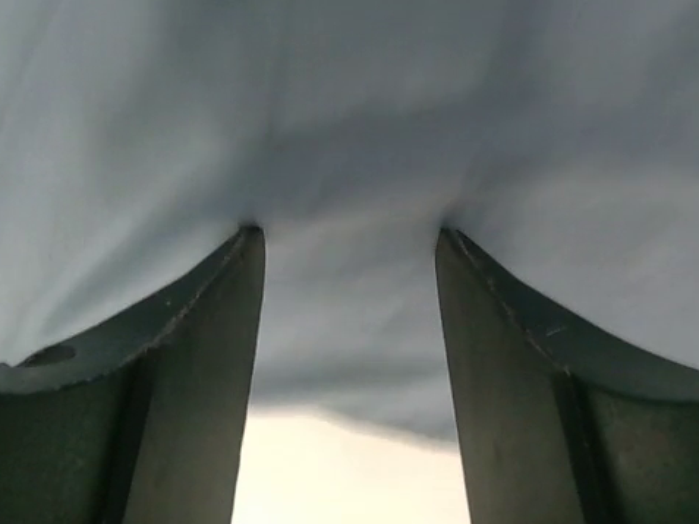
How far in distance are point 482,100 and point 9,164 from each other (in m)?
0.13

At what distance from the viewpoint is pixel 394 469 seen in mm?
219

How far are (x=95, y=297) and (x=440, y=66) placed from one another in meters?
0.13

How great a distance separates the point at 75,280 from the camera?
177 mm

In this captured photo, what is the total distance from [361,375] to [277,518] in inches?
4.04

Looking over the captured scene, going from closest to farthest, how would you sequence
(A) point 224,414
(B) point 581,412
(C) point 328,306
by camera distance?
(B) point 581,412 → (A) point 224,414 → (C) point 328,306

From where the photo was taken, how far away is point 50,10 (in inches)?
5.03

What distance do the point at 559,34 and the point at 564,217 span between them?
4.8 cm

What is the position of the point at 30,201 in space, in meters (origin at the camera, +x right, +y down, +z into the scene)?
(-0.093, -0.018, 0.162)

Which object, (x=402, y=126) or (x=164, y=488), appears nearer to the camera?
(x=164, y=488)

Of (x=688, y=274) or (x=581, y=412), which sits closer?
(x=581, y=412)

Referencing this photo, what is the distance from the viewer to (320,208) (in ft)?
0.49

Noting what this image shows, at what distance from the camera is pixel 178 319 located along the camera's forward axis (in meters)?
0.09

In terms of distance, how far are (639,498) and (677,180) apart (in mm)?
105

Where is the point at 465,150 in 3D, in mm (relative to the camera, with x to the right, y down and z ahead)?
(28, -28, 138)

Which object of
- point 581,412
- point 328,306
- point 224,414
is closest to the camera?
point 581,412

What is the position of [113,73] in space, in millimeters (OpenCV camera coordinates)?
(-59, -47, 138)

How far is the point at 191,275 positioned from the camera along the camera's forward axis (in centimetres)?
11.7

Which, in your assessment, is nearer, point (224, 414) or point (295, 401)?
point (224, 414)

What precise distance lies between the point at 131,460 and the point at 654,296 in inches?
5.53

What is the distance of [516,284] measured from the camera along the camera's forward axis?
0.11 metres

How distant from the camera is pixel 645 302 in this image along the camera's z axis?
157 millimetres

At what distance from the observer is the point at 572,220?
0.15 meters
